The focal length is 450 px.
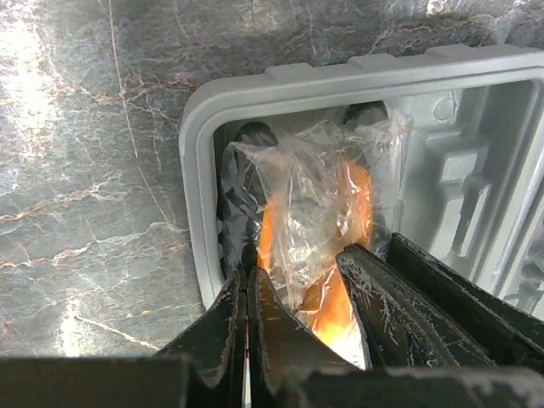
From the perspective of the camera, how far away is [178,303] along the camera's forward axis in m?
0.187

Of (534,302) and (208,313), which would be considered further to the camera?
(534,302)

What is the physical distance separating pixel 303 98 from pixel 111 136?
6.1 centimetres

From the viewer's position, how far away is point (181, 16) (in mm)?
123

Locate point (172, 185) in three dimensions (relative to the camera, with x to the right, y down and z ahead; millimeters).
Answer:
(-34, -6, 153)

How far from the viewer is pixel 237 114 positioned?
11.9 cm

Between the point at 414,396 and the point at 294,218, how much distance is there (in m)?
0.111

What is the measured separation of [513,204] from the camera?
170mm

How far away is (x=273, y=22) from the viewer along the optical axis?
0.430 feet

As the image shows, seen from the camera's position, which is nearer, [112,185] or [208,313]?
[208,313]

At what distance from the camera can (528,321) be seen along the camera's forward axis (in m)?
0.127

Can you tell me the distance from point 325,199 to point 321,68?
40mm

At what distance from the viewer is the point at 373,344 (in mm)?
154

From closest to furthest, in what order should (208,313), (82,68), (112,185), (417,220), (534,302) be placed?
(208,313) < (82,68) < (112,185) < (417,220) < (534,302)

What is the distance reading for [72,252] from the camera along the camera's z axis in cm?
15.8

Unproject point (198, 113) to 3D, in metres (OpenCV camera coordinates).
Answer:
(-0.019, -0.023, 0.115)

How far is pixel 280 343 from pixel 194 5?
92 millimetres

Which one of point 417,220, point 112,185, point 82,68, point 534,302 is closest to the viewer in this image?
point 82,68

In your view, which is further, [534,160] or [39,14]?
[534,160]

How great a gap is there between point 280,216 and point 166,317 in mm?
84

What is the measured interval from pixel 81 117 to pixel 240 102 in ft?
0.165

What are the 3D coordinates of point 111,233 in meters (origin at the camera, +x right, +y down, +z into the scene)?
(-0.058, 0.011, 0.158)

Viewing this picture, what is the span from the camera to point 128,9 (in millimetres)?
119
